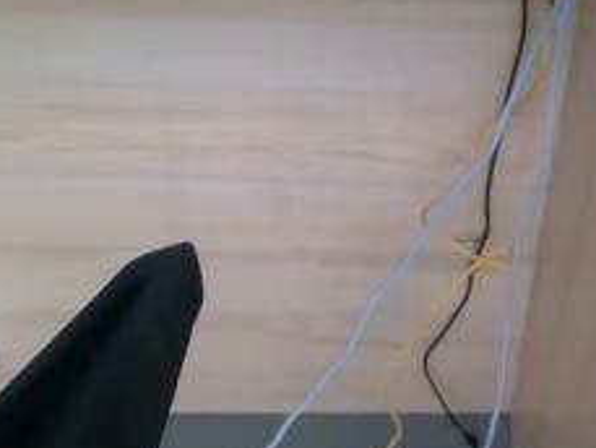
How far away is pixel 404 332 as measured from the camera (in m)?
1.10

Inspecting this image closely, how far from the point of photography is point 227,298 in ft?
3.62

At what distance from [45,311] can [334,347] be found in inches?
14.35

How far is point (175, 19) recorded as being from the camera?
870 millimetres

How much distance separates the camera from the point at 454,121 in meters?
0.89

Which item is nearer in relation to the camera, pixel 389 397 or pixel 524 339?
pixel 524 339

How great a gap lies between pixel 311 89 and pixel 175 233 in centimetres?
26.7

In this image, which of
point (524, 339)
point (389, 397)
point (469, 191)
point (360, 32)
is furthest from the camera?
point (389, 397)

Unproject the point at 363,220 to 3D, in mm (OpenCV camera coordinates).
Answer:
(76, -1, 994)

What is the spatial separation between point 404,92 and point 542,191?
0.19 metres

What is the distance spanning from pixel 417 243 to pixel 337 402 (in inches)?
12.64

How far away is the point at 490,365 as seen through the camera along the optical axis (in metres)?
1.13

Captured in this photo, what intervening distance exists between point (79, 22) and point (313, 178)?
27.1 cm

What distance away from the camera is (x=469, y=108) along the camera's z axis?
0.88 m

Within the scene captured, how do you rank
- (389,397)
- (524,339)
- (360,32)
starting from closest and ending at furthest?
1. (360,32)
2. (524,339)
3. (389,397)

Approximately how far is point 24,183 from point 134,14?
258 millimetres

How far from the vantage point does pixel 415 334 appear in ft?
3.63

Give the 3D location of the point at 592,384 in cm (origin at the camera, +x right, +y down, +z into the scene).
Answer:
(24.5, 13.5, 68.1)

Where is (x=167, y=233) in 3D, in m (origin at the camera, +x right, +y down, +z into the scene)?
(-0.147, 0.016, 1.057)

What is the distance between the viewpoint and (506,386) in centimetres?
115.1

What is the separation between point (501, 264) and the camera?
1.01 metres

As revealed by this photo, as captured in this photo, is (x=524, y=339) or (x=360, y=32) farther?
(x=524, y=339)
